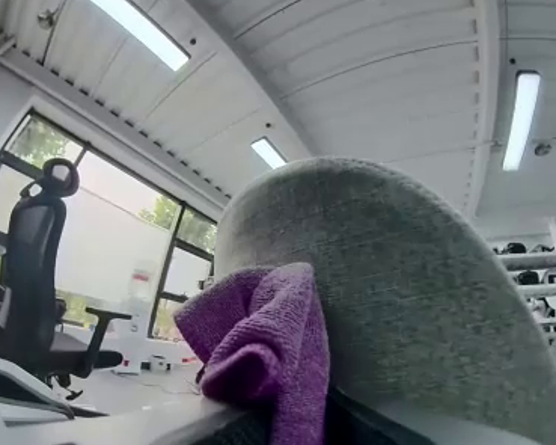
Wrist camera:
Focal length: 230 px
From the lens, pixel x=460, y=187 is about 2.78m away.
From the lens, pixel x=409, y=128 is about 2.31m away.
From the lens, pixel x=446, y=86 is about 1.77m away.
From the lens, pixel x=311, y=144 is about 2.76m away.
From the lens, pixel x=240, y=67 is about 1.92m away.
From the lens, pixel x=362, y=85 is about 2.05m away.
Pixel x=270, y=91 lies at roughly 2.19m from the camera.
